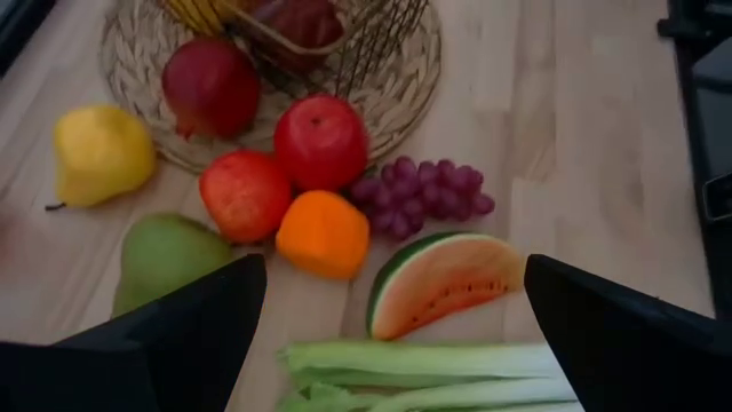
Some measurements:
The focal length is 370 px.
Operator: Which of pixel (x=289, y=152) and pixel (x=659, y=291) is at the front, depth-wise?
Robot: Pixel (x=289, y=152)
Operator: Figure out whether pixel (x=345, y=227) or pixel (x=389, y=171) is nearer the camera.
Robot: Pixel (x=345, y=227)
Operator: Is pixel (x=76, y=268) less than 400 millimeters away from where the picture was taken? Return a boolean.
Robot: True
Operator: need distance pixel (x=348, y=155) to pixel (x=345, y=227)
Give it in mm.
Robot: 56 millimeters
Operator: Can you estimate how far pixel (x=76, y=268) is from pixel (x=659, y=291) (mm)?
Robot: 521 millimeters
